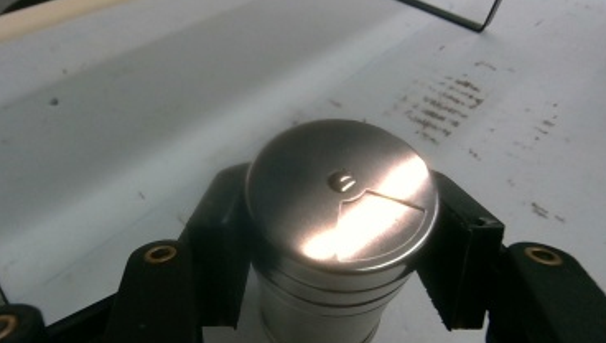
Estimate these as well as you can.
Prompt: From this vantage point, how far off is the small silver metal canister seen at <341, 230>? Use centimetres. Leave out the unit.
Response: 6.2

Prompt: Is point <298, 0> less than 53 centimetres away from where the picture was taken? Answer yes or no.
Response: yes

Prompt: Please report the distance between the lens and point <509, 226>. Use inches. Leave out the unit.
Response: 6.9

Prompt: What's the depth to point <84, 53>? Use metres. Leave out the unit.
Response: 0.253

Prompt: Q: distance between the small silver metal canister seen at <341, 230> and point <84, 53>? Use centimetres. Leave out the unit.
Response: 26.9

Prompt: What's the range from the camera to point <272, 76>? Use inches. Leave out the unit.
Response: 9.7

